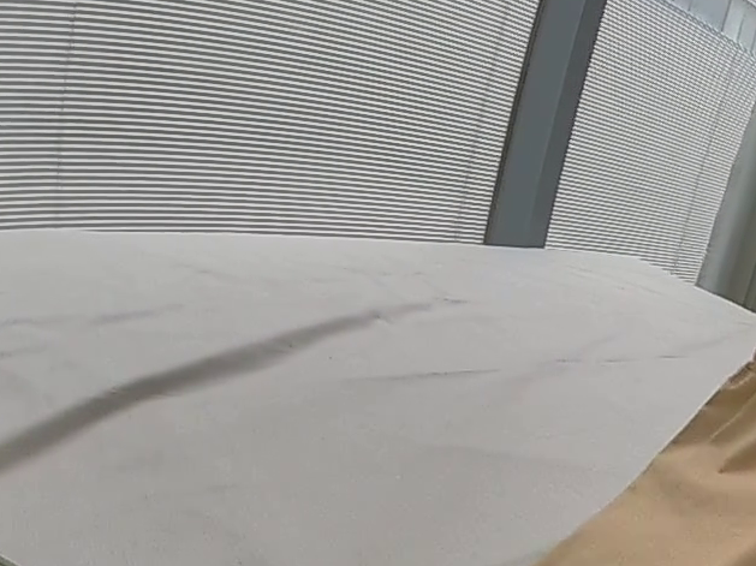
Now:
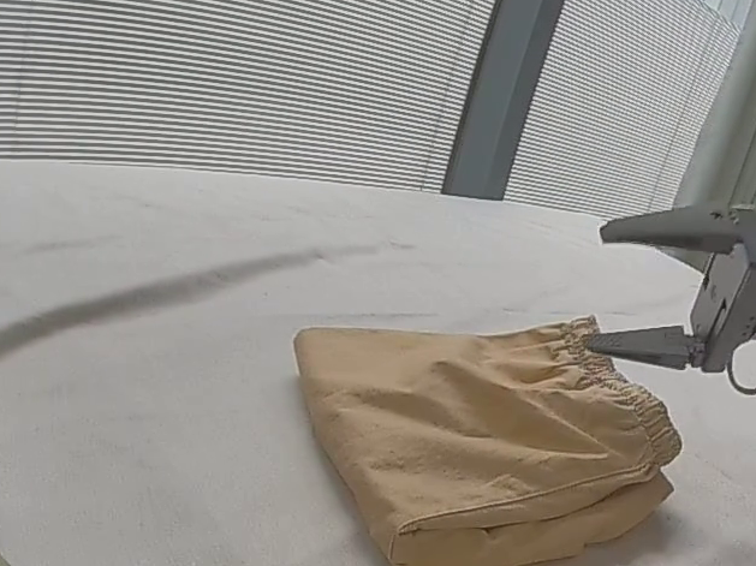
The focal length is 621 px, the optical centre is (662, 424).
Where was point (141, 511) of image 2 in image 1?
out of view
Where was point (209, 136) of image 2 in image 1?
[257, 197]
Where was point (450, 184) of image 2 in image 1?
[492, 232]
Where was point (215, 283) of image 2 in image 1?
[280, 347]
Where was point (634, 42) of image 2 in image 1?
[662, 81]
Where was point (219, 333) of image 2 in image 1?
[290, 398]
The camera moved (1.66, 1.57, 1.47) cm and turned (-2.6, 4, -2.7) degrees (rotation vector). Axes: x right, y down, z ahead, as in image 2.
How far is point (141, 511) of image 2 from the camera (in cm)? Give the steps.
Match in image 1: out of view, so can't triangulate
Estimated depth ≈ 27.4 cm
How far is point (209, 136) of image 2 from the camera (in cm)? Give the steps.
Match in image 1: (257, 197)
Lens distortion: too large to triangulate
Estimated depth ≈ 95.7 cm
